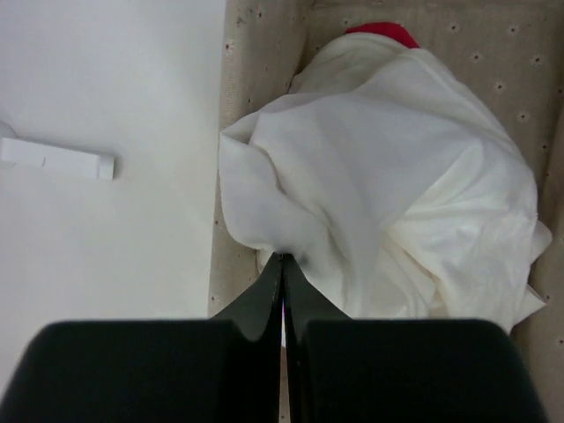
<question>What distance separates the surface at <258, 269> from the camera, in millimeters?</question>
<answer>241 mm</answer>
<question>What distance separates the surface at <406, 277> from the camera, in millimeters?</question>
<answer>214 mm</answer>
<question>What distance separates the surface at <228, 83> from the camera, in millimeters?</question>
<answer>182 mm</answer>
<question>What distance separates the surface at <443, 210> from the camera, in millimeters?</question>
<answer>204 mm</answer>
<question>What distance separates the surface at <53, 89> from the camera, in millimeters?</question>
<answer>410 mm</answer>
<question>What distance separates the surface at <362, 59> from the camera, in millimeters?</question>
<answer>284 mm</answer>
